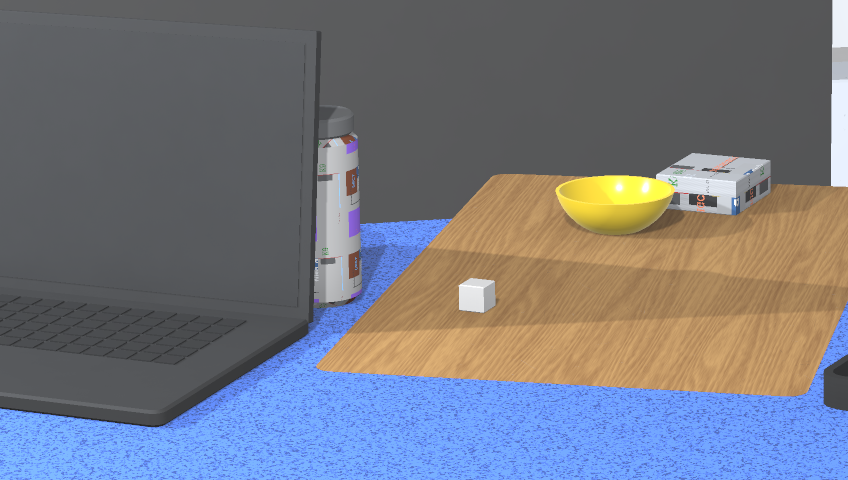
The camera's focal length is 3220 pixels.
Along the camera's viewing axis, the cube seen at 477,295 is 7.8 feet out.
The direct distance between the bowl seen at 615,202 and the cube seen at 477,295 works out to 1.0 feet.
